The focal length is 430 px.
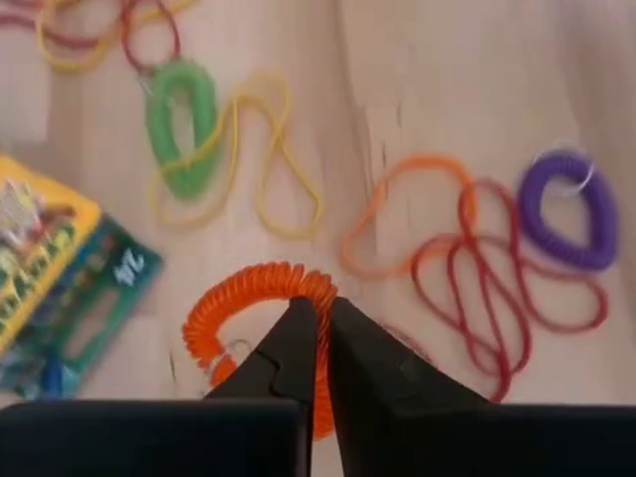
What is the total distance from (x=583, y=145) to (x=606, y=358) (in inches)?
4.00

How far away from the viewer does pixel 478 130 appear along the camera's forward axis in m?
0.212

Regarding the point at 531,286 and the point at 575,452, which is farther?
the point at 531,286

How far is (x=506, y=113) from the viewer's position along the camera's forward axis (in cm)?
21.8

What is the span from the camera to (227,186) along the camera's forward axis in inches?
7.26

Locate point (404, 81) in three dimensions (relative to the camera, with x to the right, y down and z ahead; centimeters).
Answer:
(4.2, -7.7, 21.3)

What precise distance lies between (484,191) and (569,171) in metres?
0.044

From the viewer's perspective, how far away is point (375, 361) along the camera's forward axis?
7.2cm

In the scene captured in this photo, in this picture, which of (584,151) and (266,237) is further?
(584,151)

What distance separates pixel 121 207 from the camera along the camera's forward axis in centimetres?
17.4

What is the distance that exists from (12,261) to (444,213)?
17.3cm

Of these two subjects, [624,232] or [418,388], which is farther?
[624,232]

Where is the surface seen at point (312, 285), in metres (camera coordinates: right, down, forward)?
(-0.002, 0.012, 0.113)

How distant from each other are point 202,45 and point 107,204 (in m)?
0.089

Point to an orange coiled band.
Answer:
(251,312)

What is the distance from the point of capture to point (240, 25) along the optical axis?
0.207 m

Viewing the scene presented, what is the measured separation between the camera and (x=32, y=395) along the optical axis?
14.9cm

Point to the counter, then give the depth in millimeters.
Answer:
(422, 80), 215 millimeters

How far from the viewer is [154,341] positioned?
6.41 inches
